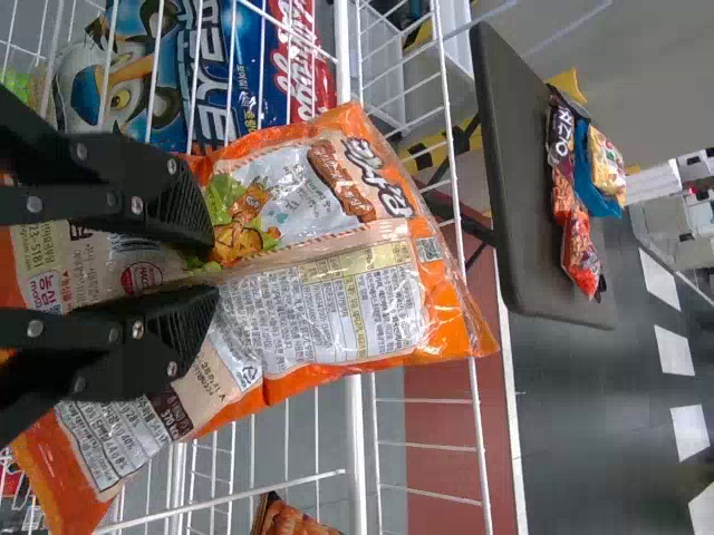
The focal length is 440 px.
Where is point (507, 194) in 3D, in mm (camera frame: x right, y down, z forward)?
(334, -163, 1011)

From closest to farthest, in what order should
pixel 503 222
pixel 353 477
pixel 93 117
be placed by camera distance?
pixel 353 477 < pixel 93 117 < pixel 503 222

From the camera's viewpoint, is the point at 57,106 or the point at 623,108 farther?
the point at 623,108

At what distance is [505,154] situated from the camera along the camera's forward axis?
3.469 ft

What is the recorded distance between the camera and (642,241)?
17.661 ft

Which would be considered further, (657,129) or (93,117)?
(657,129)

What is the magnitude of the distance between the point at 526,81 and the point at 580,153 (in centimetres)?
26.6

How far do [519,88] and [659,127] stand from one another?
0.867 meters

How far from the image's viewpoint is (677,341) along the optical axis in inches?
220.58

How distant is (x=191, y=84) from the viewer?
0.334m

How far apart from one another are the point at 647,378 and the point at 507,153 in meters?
4.479

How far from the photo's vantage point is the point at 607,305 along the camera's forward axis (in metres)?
1.342

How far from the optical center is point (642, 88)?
57.91 inches

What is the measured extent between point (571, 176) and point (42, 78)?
1244mm

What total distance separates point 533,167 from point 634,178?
1.291 m

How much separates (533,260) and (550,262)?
0.096 m

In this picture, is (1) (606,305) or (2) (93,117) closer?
(2) (93,117)

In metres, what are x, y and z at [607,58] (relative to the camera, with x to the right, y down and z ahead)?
(0.795, -0.672, 1.411)

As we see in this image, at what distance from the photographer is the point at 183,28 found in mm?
347

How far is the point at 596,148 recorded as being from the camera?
1.275 meters

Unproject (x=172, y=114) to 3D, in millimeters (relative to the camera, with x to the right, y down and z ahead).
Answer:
(-145, -116, 335)

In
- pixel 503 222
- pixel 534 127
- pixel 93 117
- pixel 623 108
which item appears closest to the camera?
pixel 93 117

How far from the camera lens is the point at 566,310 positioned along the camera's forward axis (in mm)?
1106
